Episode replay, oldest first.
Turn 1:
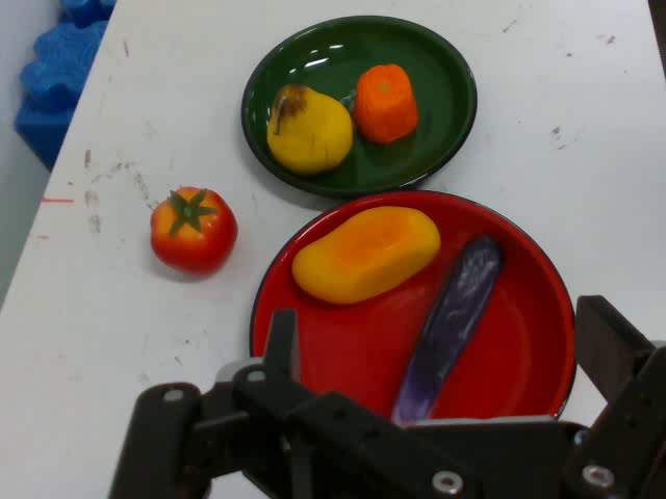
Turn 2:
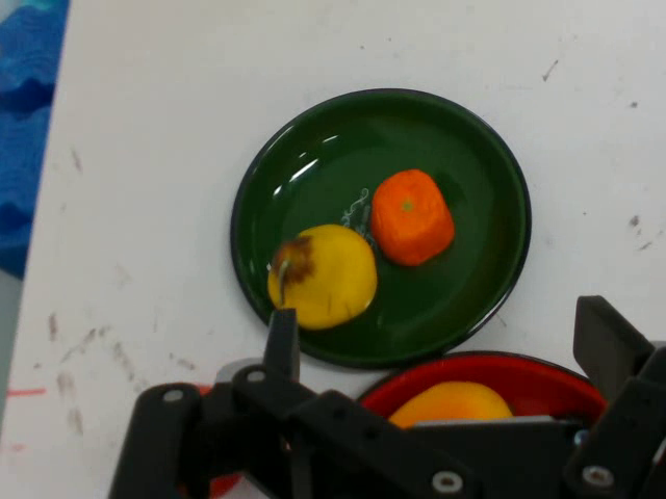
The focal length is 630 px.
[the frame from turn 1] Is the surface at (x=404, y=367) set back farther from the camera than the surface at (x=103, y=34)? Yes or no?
no

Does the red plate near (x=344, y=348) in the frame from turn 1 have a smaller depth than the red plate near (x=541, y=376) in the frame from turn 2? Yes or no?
no

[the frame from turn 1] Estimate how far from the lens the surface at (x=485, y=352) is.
~49.0 centimeters

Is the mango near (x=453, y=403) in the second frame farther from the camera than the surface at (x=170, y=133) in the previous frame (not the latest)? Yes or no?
no

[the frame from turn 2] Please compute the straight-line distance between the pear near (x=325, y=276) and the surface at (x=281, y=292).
~3.1 centimeters

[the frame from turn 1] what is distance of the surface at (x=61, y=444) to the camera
~49.3 centimeters

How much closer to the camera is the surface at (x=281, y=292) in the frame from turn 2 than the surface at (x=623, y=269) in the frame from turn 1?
10.6 centimeters

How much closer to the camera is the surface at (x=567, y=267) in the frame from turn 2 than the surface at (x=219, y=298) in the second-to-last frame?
8.3 centimeters

